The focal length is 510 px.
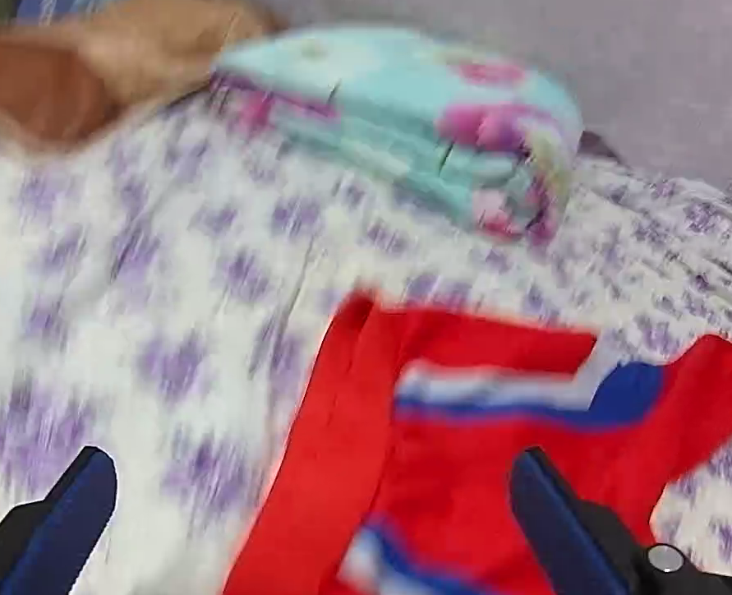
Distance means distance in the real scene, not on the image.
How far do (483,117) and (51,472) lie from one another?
50.1cm

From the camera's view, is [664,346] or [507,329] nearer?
[507,329]

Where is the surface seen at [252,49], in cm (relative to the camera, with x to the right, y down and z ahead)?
(-13.9, -32.2, 58.8)

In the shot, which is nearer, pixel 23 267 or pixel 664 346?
pixel 23 267

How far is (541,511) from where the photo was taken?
9.8 centimetres

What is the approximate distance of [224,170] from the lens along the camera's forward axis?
47.5 cm

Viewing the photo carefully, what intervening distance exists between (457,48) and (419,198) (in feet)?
1.30

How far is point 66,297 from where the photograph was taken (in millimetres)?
289

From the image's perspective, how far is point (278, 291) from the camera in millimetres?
361

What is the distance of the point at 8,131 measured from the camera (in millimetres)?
426

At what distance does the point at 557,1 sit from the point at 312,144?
0.54 m

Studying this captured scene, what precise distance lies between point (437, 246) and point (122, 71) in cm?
40.5

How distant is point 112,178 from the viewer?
41.0cm

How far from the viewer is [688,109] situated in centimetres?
71.7

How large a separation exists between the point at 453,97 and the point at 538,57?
0.38 meters

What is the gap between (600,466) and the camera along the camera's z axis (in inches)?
12.25

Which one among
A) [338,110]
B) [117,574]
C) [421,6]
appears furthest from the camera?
[421,6]

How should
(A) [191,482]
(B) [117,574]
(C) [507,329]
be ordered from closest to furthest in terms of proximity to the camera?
(B) [117,574] < (A) [191,482] < (C) [507,329]

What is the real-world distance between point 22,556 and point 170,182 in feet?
1.36

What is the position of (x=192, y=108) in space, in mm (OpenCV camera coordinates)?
(-206, -232, 561)

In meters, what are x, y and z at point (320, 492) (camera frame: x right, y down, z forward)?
(-0.021, 0.095, 0.233)

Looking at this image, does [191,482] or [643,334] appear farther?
[643,334]

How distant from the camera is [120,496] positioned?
0.20 meters
